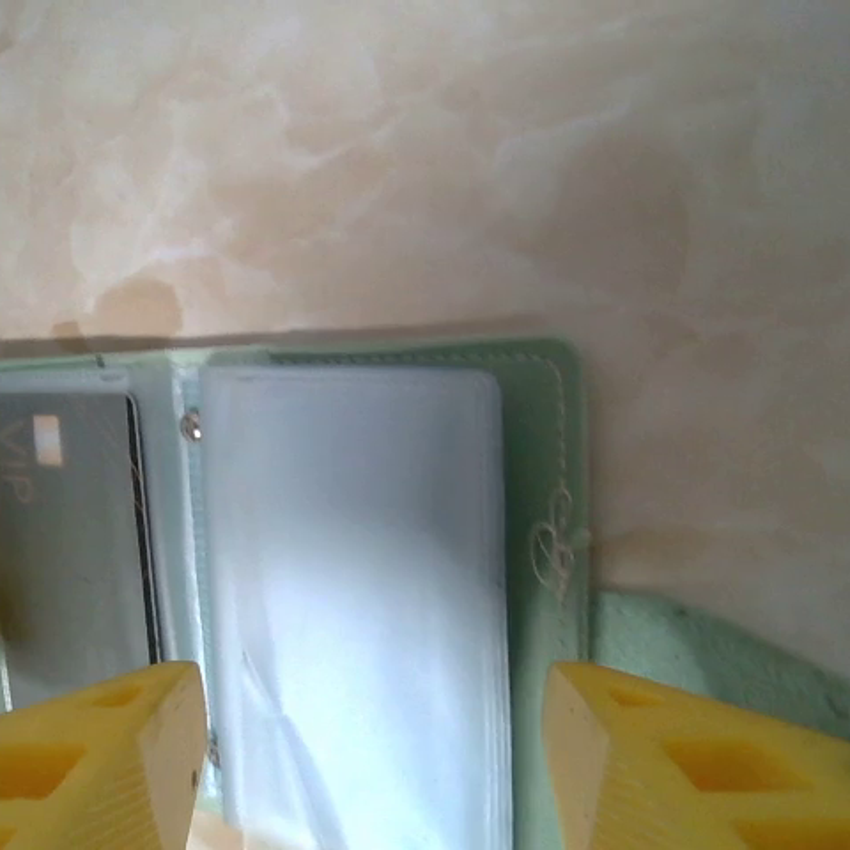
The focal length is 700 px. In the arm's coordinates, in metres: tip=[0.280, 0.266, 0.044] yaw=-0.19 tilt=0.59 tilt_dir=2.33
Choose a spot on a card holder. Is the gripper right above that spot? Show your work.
Card holder: at (353, 482)
Where the gripper would land: (459, 618)
Gap right in the picture ~ -0.020 m
Gap up in the picture ~ 0.023 m
Picture right, in the arm's axes = (cos(yaw), sin(yaw)) = (cos(-0.19), sin(-0.19)) = (0.982, -0.189)
Picture up, in the arm's axes = (-sin(yaw), cos(yaw)) = (0.189, 0.982)
Move = gap right * picture right + gap up * picture up = -0.020 * (0.982, -0.189) + 0.023 * (0.189, 0.982) = (-0.015, 0.026) m
New position = tip + move = (0.280, 0.266) + (-0.015, 0.026) = (0.265, 0.292) m
Length of the move = sqrt((-0.015)**2 + 0.026**2) = 0.030 m
Lined up (within 0.02 m)? 0.030 >= 0.02, so no
